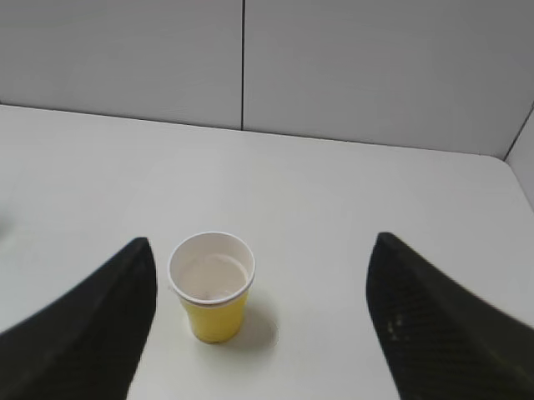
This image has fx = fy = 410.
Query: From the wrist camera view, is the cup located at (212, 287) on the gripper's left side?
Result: Yes
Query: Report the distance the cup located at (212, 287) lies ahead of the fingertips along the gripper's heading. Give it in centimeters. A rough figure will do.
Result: 21
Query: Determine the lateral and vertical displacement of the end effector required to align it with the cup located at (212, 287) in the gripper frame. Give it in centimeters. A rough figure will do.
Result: left by 5, then down by 18
